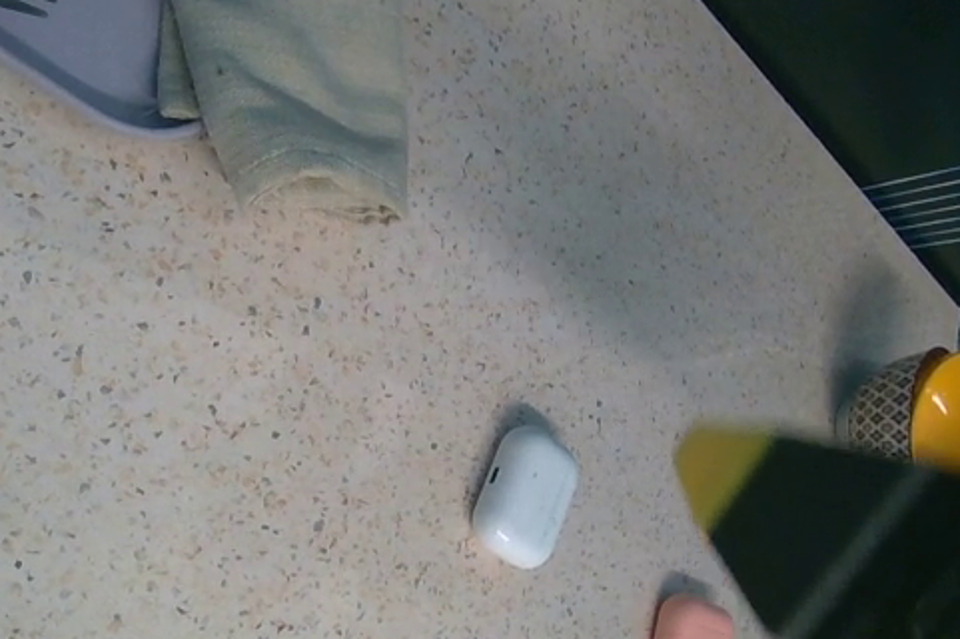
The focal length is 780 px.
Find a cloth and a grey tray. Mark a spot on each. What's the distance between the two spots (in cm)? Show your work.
Cloth: at (288, 64), depth ≈ 25.1 cm
Grey tray: at (88, 54), depth ≈ 23.2 cm
Gap across the image ≈ 5.7 cm
Depth gap = 25.1 − 23.2 = 1.9 cm
Total distance = √(gap across the image² + depth gap²) = √(5.7² + 1.9²) = 6.0 cm
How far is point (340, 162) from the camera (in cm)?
24.5
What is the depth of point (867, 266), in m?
0.61
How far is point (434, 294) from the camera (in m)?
0.33
